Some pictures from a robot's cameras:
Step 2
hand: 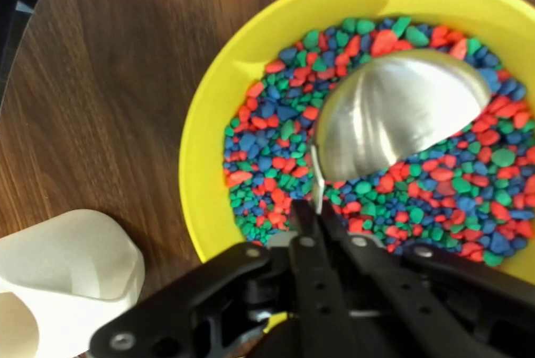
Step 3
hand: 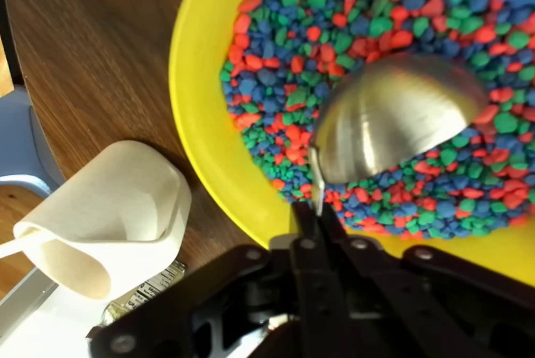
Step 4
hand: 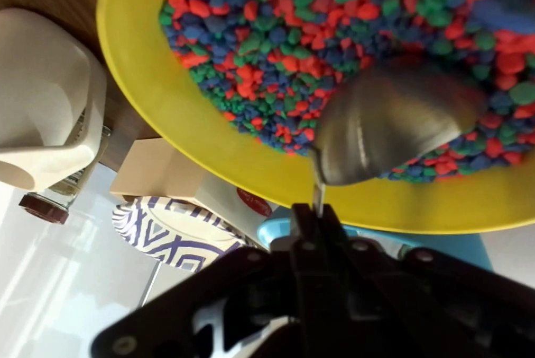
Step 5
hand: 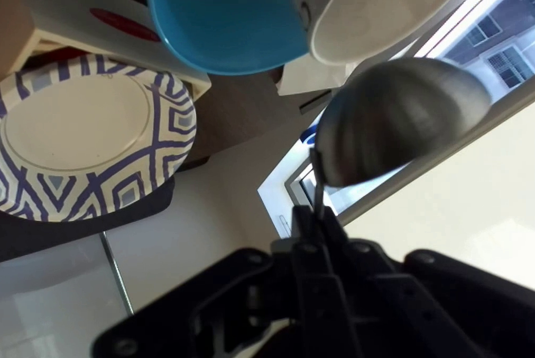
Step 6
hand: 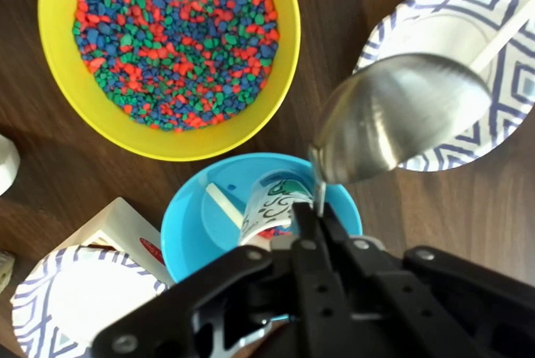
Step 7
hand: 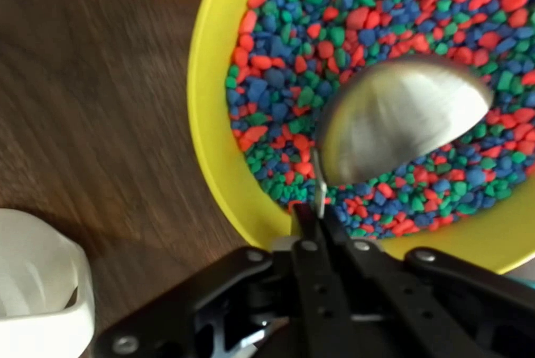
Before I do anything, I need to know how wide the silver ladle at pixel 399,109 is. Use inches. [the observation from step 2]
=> About 1.4 inches, judging by the image.
